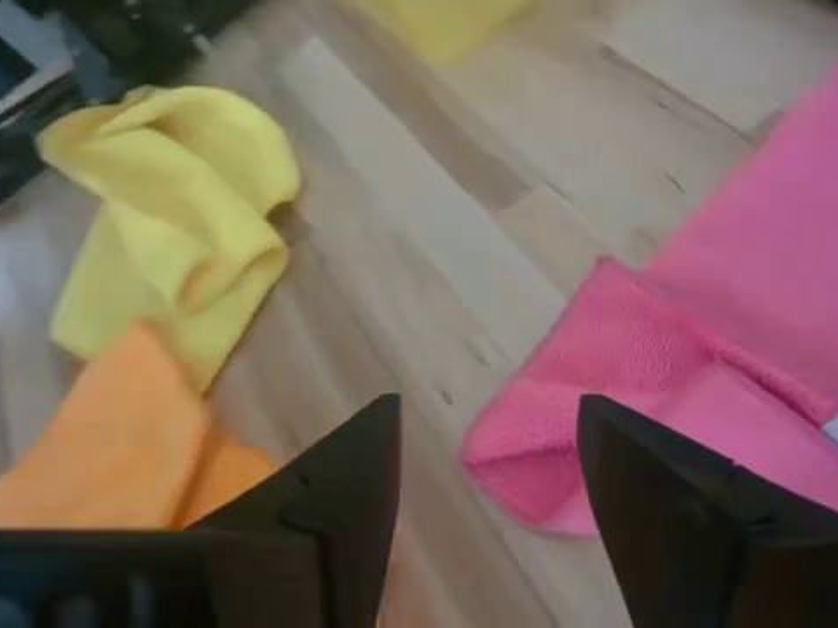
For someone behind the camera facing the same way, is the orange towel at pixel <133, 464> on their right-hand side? No.
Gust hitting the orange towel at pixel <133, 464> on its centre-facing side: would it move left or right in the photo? Left.
